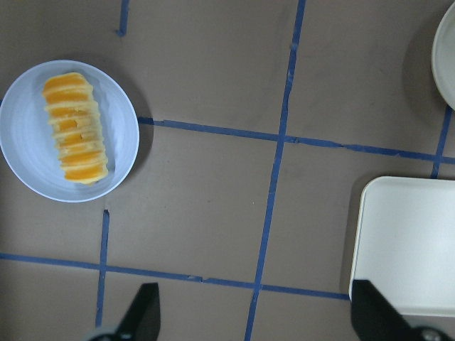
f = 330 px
Q1. Please estimate how far the white tray @ (405, 239) lies ahead of the gripper tips along its pointing axis. Measure in meters. Round it.
A1. 0.34 m.

Q2. Lateral shift needed to align the end effector with the white tray @ (405, 239), in meters? Round it.
A2. Right: 0.26 m.

